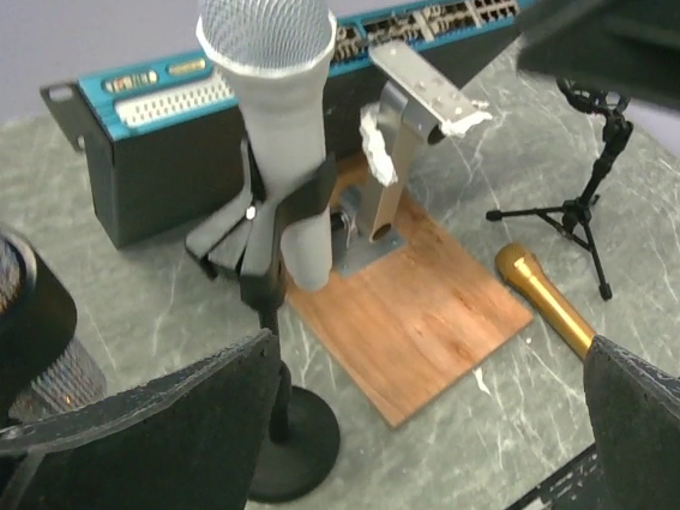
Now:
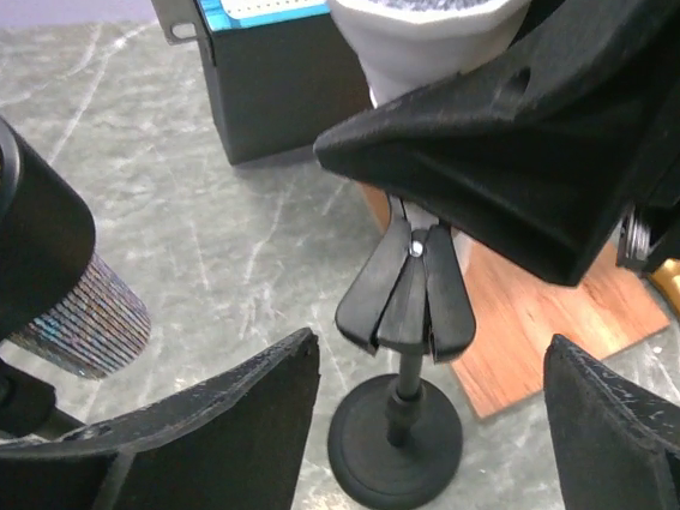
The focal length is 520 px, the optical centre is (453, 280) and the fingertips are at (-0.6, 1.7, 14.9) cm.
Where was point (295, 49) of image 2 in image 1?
[183, 145]
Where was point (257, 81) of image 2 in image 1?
[148, 173]
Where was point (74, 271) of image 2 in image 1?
[64, 340]
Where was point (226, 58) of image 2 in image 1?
[123, 160]
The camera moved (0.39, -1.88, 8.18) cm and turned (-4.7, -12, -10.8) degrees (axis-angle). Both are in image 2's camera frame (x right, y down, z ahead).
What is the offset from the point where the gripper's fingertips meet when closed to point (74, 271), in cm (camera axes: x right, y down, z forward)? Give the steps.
In image 1: (64, 340)
Lens distortion: small
Without the rotation = (64, 340) rotated by (4.7, 12, 10.8) degrees = (213, 237)
Shift in x = 213 - 74 = 139 px
Pixels from centre = 213 - 453 = -240 px
Depth = (focal length * move right - pixels from centre * move ahead) / shift = (520 * 0.39 - (-240) * 8.18) / 139 = (202.8 - (-1963.2)) / 139 = 2166 / 139 = 15.6 cm
Right of the camera = (x - centre x) * depth / focal length = (74 - 453) * 15.6 / 520 = -11.4 cm
Down from the camera = (y - centre y) * depth / focal length = (271 - 280) * 15.6 / 520 = -0.3 cm
From the fingertips = (right, down, depth) - fingertips = (-11.4, -0.3, 15.6) - (-0.6, 1.7, 14.9) = (-10.8, -2.0, 0.7) cm
Between the fingers? no
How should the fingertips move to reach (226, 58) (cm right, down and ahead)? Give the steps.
In image 1: (123, 160)
Lens distortion: small
Without the rotation = (123, 160) rotated by (4.7, 12, 10.8) degrees = (282, 82)
Shift in x = 282 - 226 = 56 px
Pixels from centre = 282 - 453 = -171 px
Depth = (focal length * move right - pixels from centre * move ahead) / shift = (520 * 0.39 - (-171) * 8.18) / 56 = (202.8 - (-1398.78)) / 56 = 1601.58 / 56 = 28.6 cm
Right of the camera: about -12.6 cm
Down from the camera: about -12.4 cm
From the fingertips = (right, down, depth) - fingertips = (-12.6, -12.4, 28.6) - (-0.6, 1.7, 14.9) = (-12.0, -14.1, 13.7) cm
Between the fingers? no
